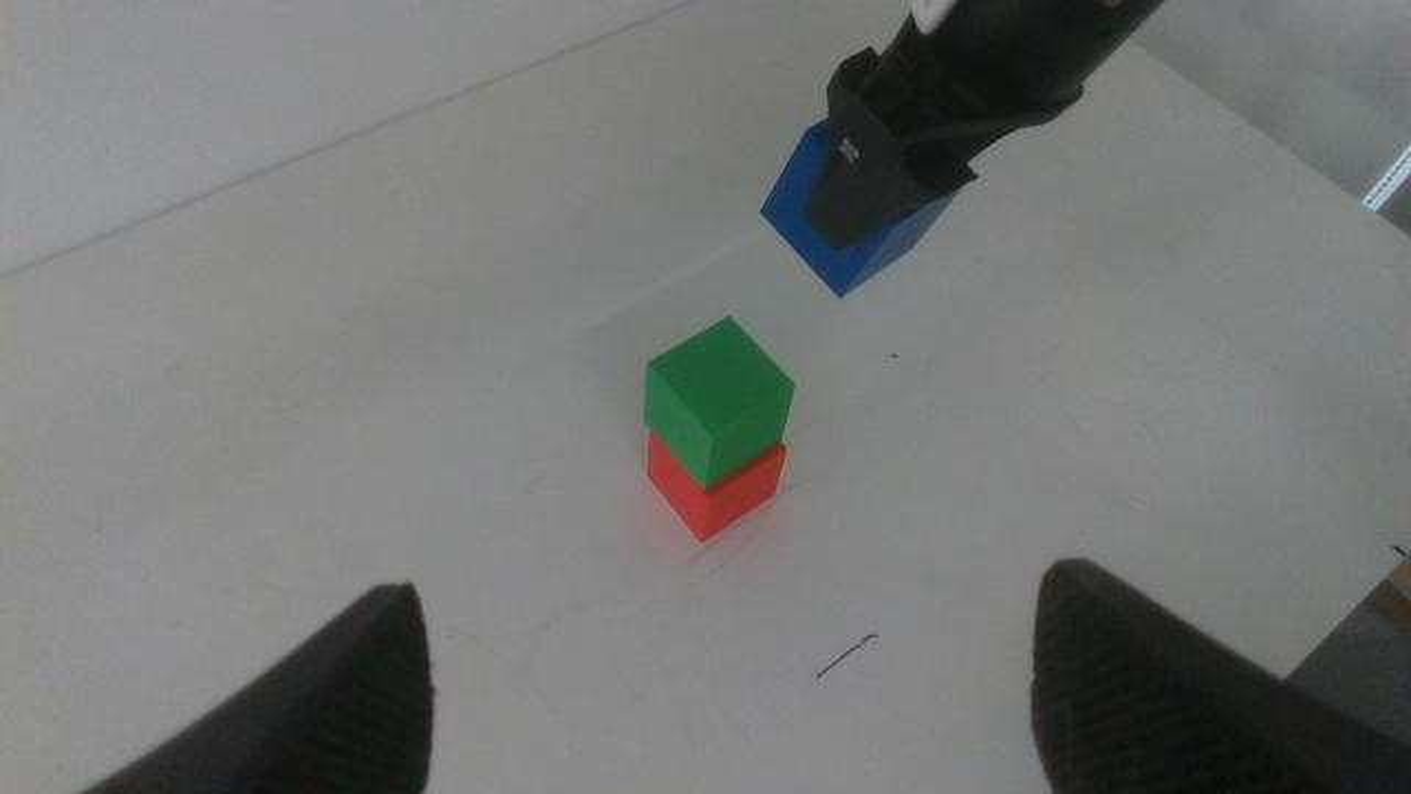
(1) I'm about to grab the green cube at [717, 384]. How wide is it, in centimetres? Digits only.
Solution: 6.5
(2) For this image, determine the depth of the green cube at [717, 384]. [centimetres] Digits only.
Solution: 45.2
